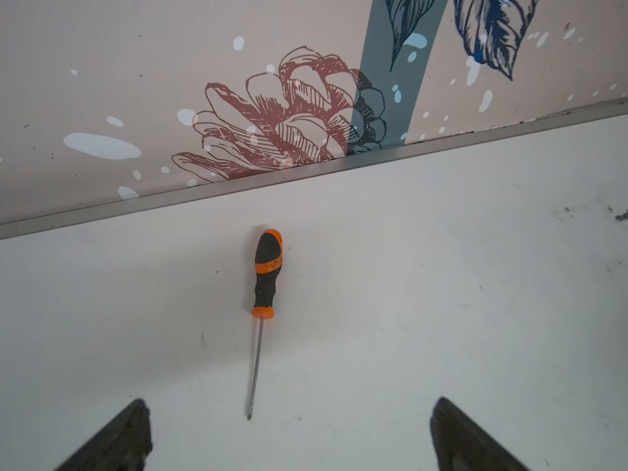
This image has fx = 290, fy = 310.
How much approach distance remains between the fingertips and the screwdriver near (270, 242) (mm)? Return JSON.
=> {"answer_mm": 182}
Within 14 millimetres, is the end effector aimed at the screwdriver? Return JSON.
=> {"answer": false}
